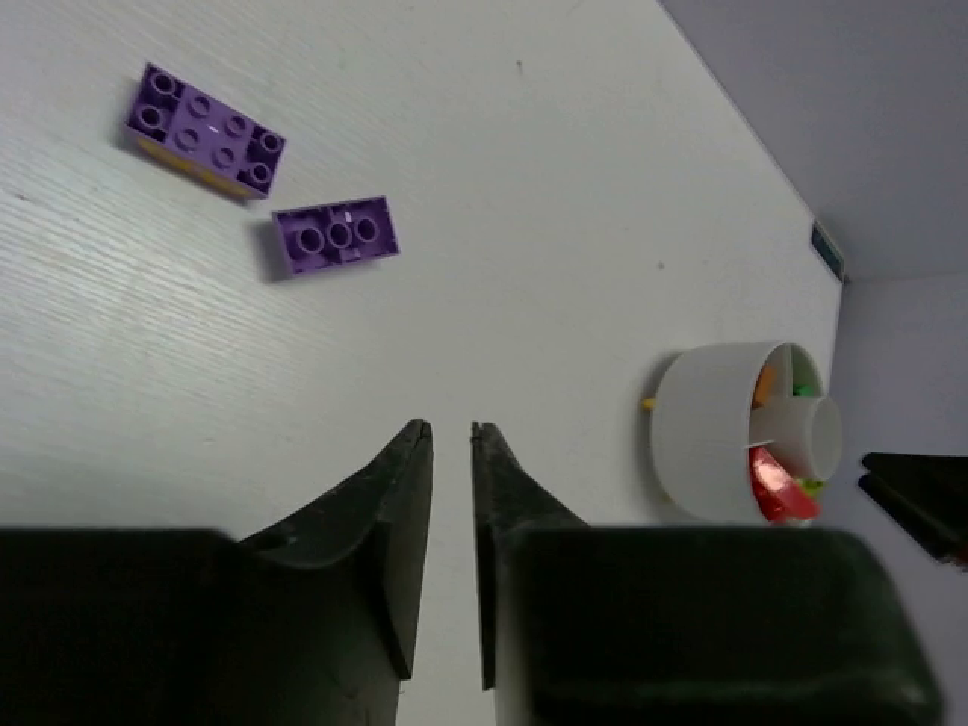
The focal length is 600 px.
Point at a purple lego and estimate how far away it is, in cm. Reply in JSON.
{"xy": [179, 124], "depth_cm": 25.1}
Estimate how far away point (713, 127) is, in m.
0.58
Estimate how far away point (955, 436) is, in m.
0.68
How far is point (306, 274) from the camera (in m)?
0.31
